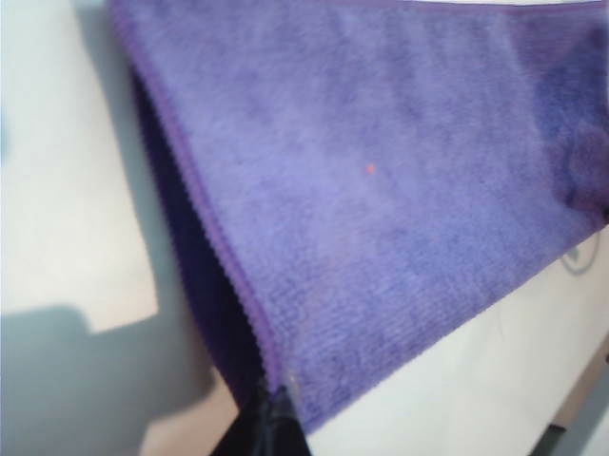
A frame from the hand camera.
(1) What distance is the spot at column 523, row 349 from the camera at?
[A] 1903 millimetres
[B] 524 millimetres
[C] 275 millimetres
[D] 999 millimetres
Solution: C
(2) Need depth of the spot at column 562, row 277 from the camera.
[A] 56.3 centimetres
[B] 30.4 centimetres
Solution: B
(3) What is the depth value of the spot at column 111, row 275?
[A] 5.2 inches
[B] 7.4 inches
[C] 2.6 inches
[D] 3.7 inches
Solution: A
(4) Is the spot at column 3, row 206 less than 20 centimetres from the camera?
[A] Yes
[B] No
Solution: A
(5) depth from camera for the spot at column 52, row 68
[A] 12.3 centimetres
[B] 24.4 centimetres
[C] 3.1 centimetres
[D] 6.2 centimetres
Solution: A
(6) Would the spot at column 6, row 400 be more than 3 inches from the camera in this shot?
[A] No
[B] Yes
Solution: B
